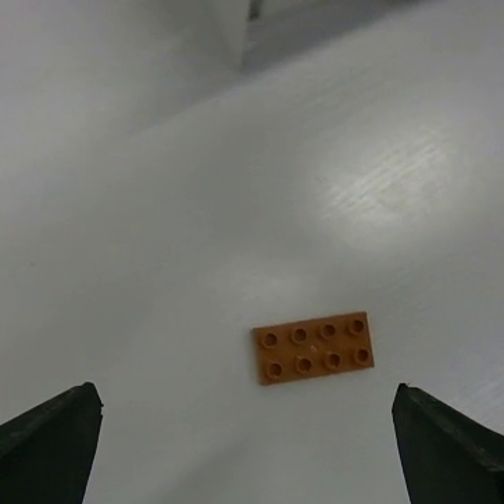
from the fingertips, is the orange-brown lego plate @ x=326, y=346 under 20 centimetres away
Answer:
Yes
